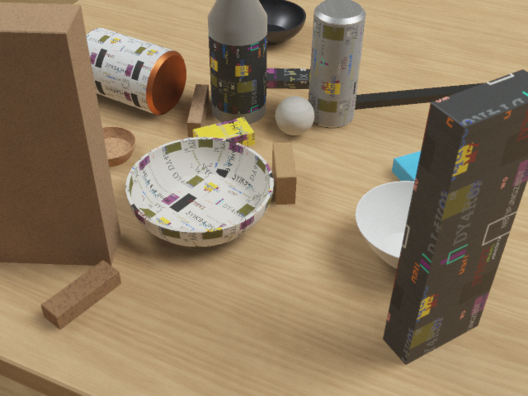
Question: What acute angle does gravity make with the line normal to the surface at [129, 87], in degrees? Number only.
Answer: 78

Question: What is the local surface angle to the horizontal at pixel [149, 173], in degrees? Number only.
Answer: 65

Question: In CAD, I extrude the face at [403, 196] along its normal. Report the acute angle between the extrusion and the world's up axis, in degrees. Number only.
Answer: 59

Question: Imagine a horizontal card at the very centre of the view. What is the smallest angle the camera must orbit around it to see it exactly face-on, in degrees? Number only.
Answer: 48

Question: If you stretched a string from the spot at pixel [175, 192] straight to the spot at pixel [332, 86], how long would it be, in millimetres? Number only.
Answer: 204

